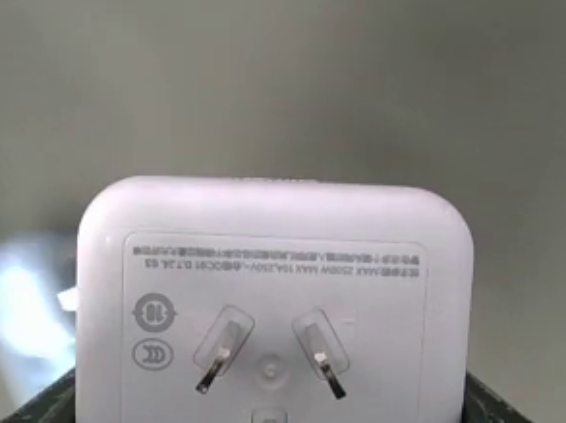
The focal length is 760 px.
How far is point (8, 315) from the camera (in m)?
0.215
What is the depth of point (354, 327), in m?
0.106
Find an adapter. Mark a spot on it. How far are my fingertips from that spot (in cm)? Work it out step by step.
Where the fingertips would meet: at (272, 370), depth ≈ 14.9 cm
Adapter: at (273, 327), depth ≈ 10.6 cm
Ahead = object depth - fingertip depth = 10.6 - 14.9 = -4.3 cm
Right of the fingertips ≈ 0.1 cm
Down from the fingertips ≈ -1.2 cm
Distance = √(ahead² + right² + down²) = √((-4.3)² + 0.1² + (-1.2)²) = 4.5 cm
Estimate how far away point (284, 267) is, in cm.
10.5
